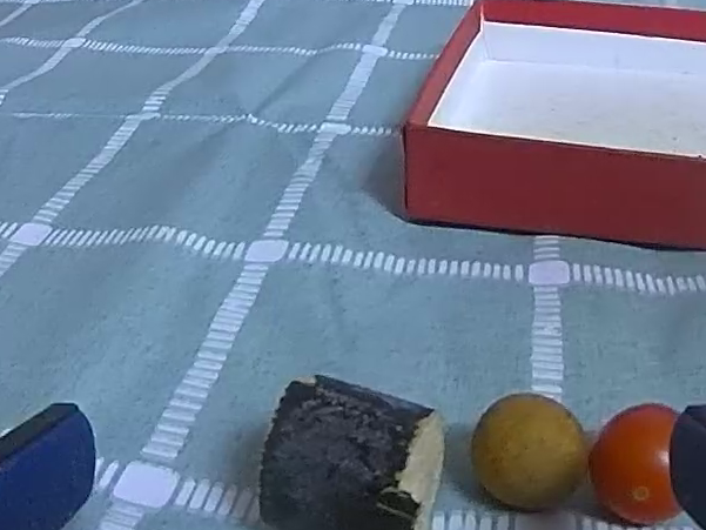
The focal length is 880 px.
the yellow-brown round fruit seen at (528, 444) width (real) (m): 0.025
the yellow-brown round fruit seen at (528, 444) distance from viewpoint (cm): 17.4
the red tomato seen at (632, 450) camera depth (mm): 169
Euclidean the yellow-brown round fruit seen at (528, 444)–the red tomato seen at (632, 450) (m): 0.022
